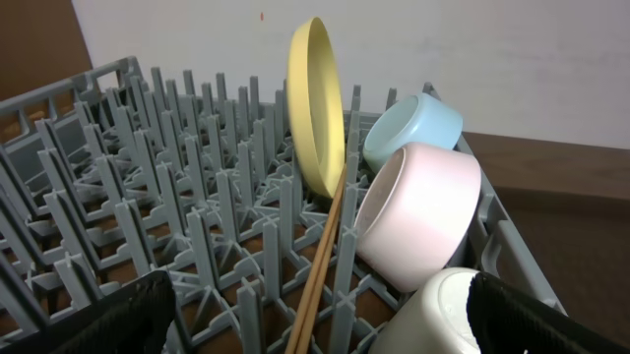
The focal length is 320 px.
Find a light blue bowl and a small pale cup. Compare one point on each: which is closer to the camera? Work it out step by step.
Light blue bowl: at (413, 128), depth ≈ 31.7 cm
Small pale cup: at (444, 315), depth ≈ 14.9 cm
Depths: 14.9 < 31.7
Closer: small pale cup
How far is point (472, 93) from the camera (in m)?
0.55
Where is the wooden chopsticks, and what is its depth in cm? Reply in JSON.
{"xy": [320, 270], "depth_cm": 26.9}
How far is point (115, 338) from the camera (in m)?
0.07
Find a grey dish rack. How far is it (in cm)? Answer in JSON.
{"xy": [148, 197], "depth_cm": 35.6}
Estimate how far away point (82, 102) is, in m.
0.42
